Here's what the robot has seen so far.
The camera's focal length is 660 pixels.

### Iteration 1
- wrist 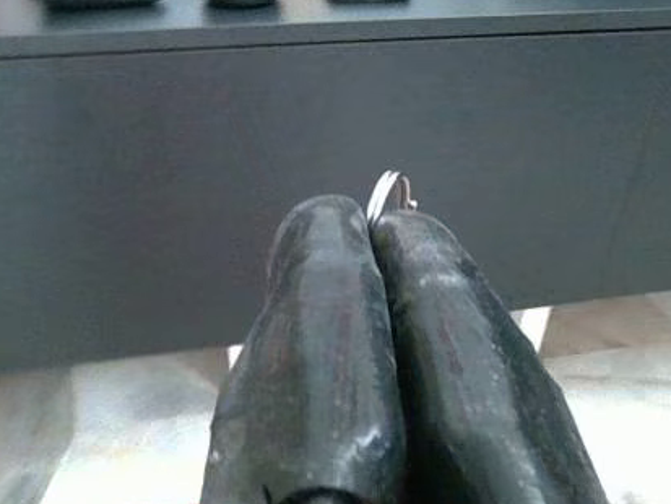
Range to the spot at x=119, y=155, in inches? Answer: 21.7 inches

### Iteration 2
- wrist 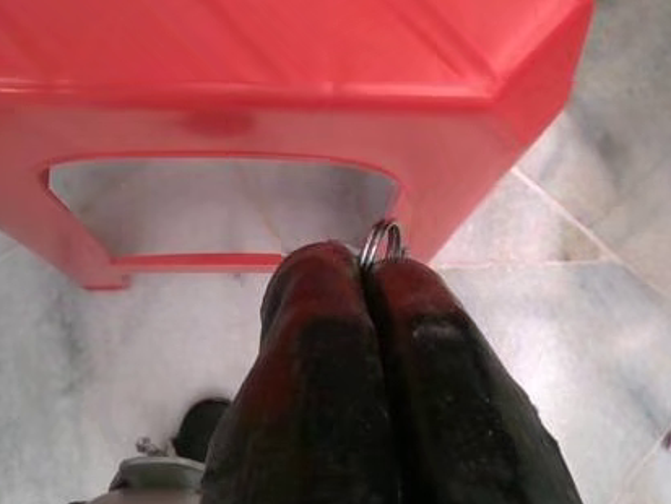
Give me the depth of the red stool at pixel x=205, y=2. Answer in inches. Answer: 8.5 inches
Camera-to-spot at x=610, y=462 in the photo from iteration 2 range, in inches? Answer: 25.8 inches
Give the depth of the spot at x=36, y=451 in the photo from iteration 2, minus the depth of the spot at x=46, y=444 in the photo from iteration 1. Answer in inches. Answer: -11.6 inches
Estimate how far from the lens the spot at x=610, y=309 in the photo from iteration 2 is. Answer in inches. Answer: 26.5 inches
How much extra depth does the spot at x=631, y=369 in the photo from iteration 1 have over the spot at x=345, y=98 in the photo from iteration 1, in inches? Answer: 20.6 inches
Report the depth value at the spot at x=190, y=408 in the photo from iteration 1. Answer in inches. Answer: 38.6 inches
